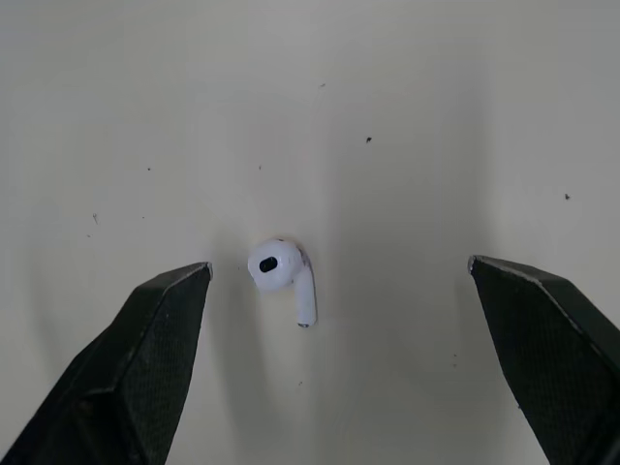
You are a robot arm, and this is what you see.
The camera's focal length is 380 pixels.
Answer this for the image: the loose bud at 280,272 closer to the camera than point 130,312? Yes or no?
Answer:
No.
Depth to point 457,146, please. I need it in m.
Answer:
Its depth is about 0.109 m.
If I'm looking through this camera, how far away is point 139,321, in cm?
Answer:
6.6 cm from the camera.
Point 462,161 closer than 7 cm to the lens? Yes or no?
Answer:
No.
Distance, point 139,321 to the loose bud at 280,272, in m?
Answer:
0.051 m
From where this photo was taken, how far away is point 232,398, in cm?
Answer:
Roughly 13.0 cm from the viewpoint.
